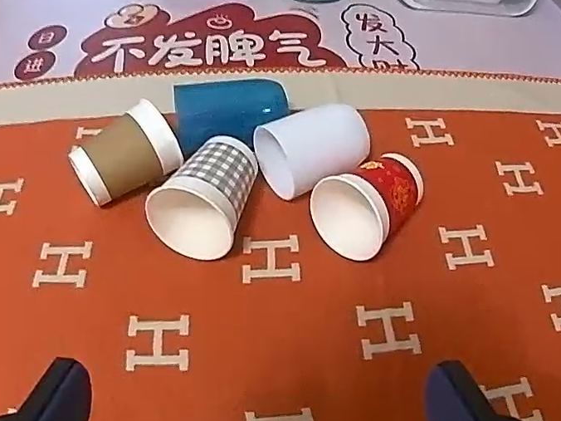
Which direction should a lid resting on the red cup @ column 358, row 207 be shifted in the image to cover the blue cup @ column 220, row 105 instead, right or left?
left
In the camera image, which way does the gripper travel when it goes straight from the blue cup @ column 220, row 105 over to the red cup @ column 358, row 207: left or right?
right
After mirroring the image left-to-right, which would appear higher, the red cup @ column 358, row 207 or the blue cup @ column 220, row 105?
the blue cup
